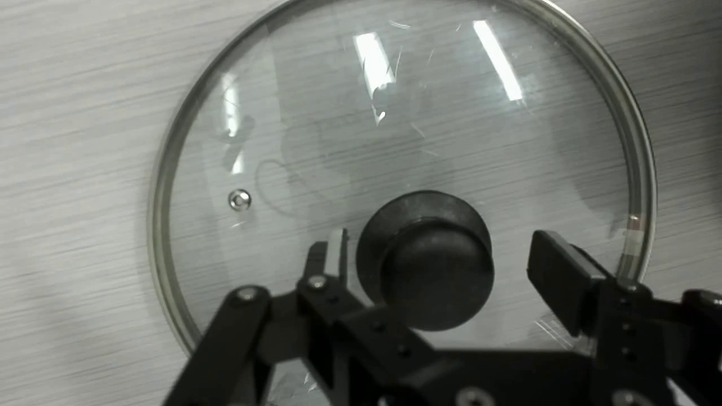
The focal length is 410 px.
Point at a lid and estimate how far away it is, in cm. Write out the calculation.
Location: (369, 100)
Edge pixels: (156, 174), (653, 172)
Size in the image = sqrt((653 - 156)^2 + (174 - 172)^2) = 497 px
True size: about 25.2 cm
Distance from the camera = focal length * true size / size in the image = 410 * 25.2 / 497 = 20.8 cm
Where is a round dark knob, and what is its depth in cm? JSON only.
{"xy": [425, 265], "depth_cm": 16.8}
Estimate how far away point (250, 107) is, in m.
0.205
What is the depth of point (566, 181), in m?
0.228
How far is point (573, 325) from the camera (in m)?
0.136
